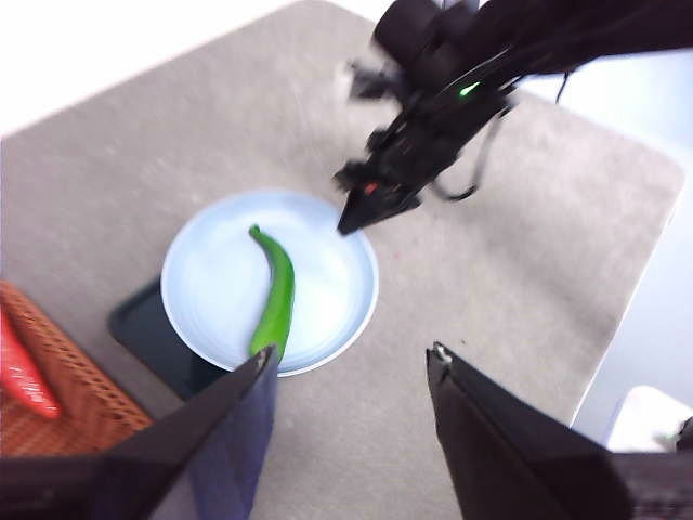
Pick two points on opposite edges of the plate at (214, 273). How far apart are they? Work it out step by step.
Real span ≈ 22.2 cm
Opposite edges: (163, 270), (377, 293)
Span in the image = sqrt((377 - 163)^2 + (293 - 270)^2) = 215 px
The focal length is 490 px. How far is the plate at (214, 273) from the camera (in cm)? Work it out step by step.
Distance from the camera = focal length * real span / span in the image = 490 * 22.2 / 215 = 50.6 cm
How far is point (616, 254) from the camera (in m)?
0.639
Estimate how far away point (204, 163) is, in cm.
68.2
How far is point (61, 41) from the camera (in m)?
0.675
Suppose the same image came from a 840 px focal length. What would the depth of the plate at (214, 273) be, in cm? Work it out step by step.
Distance from the camera = focal length * real span / span in the image = 840 * 22.2 / 215 = 86.7 cm
